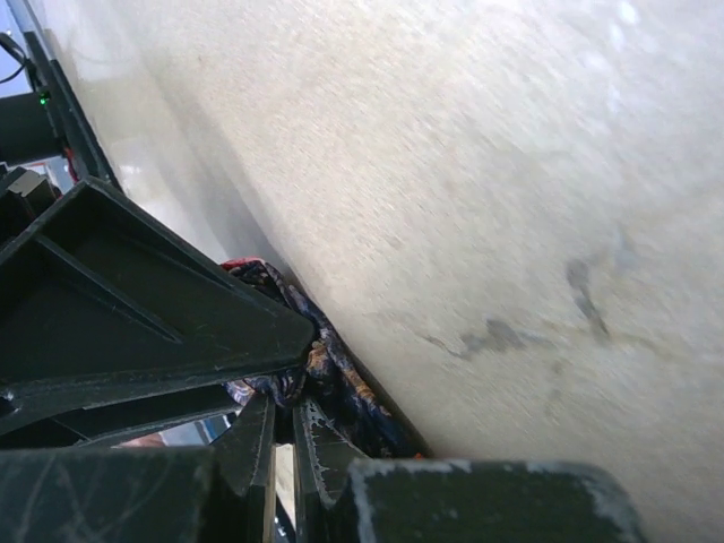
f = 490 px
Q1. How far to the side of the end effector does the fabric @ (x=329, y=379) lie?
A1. Approximately 12 millimetres right.

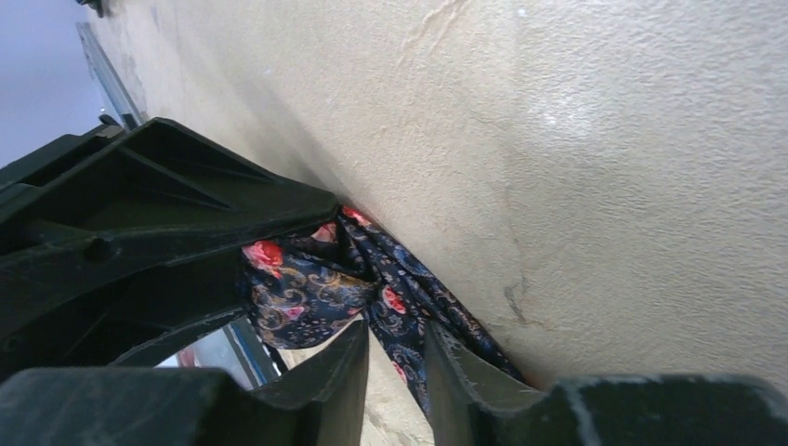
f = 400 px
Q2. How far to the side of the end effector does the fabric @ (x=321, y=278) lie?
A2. Approximately 28 millimetres left.

